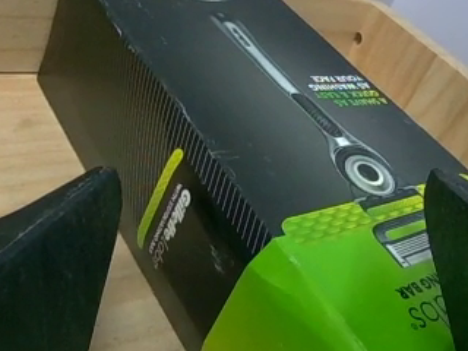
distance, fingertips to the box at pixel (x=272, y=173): 0.5 centimetres
